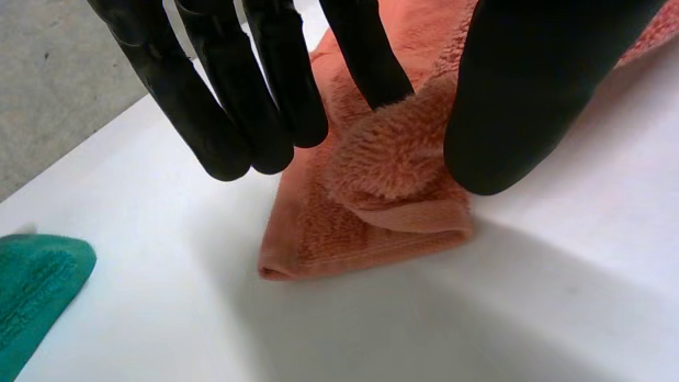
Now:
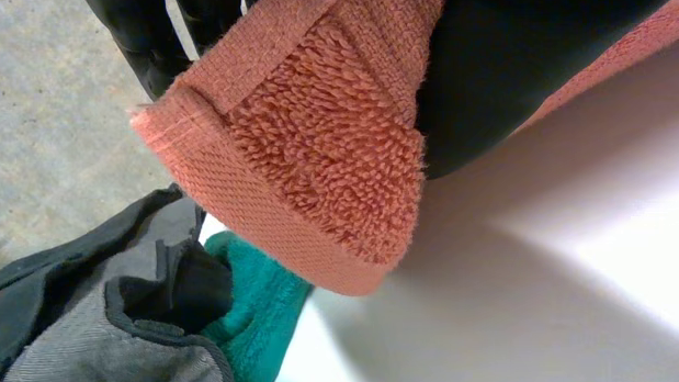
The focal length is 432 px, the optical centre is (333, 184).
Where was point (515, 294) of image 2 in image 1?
[225, 316]
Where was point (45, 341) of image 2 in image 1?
out of view
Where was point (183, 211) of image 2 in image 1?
out of view
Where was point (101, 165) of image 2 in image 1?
out of view
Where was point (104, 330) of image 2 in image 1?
out of view
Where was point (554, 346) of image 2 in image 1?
[234, 366]
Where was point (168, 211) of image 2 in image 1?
out of view
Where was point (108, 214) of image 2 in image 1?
out of view
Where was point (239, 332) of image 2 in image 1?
out of view
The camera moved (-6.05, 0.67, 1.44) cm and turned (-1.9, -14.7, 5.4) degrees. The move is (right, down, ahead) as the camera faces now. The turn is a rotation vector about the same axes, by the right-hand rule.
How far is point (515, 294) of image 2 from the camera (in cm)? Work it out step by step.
In image 1: (225, 316)
Lens distortion: small
Without the rotation = (225, 316) rotated by (1.9, 14.7, -5.4) degrees = (350, 301)
Parallax in x = 350 - 515 = -165 px
Pixels from centre = 350 - 333 = 17 px
Depth = (focal length * move right - pixels from centre * move ahead) / parallax = (432 * (-6.05) - 17 * 1.44) / (-165) = (-2613.6 - 24.48) / (-165) = -2638.08 / (-165) = 16.0 cm
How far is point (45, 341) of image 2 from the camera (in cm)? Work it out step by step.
In image 1: out of view, so can't triangulate
Depth: about 12.6 cm
